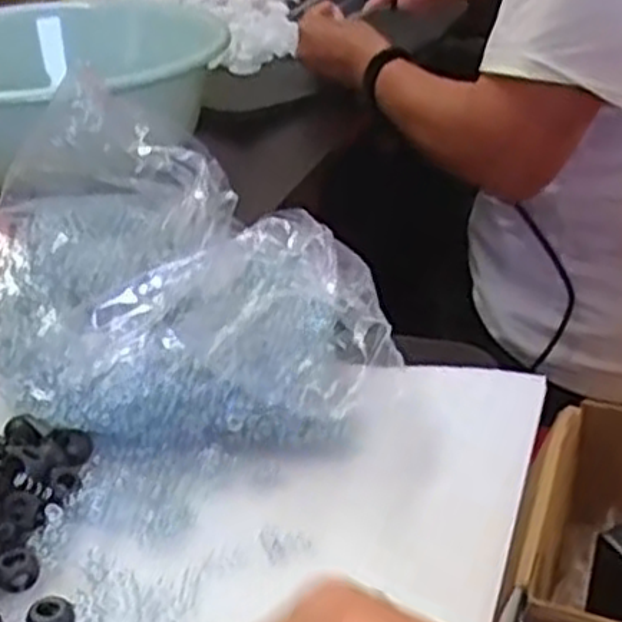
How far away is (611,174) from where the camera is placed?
31.29 inches

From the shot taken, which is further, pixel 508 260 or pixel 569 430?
pixel 508 260

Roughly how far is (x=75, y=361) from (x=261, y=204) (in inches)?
20.89

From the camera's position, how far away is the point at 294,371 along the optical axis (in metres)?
0.452

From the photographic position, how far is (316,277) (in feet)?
1.381

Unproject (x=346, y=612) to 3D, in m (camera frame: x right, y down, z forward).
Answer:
(0.008, 0.065, 0.203)

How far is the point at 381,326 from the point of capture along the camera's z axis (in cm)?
44.8

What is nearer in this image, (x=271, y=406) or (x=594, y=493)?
(x=271, y=406)

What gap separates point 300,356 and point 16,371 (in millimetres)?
139

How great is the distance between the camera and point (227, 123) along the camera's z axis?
2.958 feet

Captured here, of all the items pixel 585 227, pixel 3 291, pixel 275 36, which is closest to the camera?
pixel 3 291

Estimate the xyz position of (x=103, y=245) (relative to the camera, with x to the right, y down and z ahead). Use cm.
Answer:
(-11.1, -3.5, 51.8)

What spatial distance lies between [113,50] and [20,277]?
0.471m

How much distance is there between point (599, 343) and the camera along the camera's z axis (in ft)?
2.790

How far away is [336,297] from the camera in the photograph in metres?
0.428

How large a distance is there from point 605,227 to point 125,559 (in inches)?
22.28

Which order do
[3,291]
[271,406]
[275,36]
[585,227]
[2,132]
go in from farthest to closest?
[275,36], [585,227], [2,132], [3,291], [271,406]

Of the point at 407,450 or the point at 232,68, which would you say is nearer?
the point at 407,450

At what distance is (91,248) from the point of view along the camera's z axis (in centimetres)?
51.5

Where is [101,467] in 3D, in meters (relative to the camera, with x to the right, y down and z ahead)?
(-0.098, 0.073, 0.442)

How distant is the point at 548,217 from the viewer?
2.743ft

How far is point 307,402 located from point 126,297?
0.095 metres

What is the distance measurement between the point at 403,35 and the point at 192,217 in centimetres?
62.5
